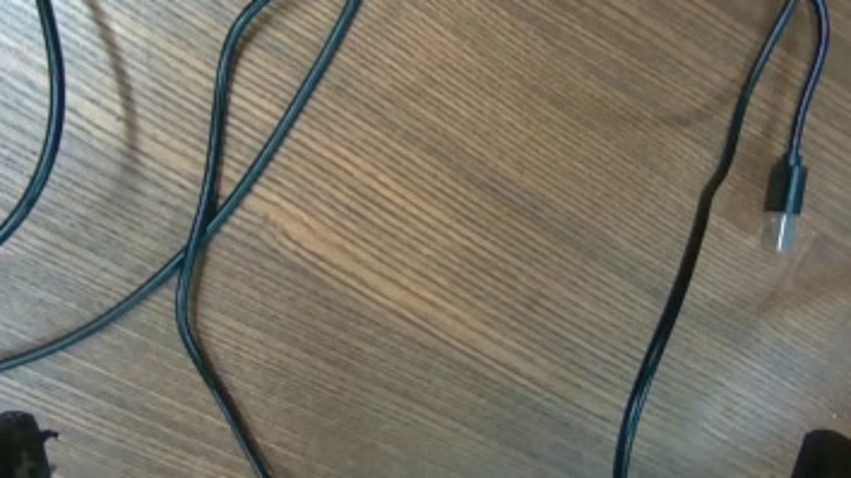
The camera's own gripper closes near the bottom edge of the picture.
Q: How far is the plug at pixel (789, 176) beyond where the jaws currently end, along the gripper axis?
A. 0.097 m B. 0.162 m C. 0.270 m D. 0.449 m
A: B. 0.162 m
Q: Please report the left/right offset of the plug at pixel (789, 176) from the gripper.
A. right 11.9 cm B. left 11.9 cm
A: A. right 11.9 cm
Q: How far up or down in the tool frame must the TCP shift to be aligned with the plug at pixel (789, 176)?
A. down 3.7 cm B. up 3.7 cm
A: A. down 3.7 cm
